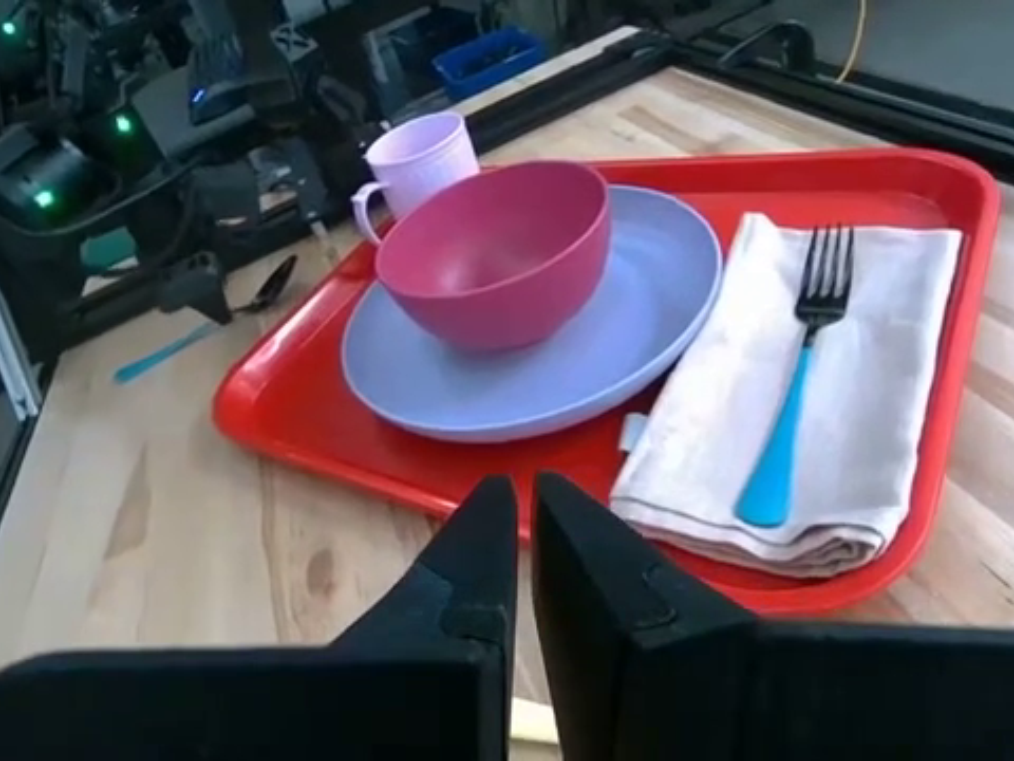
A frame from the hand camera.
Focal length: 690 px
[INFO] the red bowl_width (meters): 0.141
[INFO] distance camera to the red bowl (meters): 0.486
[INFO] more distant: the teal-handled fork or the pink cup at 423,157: pink cup
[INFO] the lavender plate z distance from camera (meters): 0.432
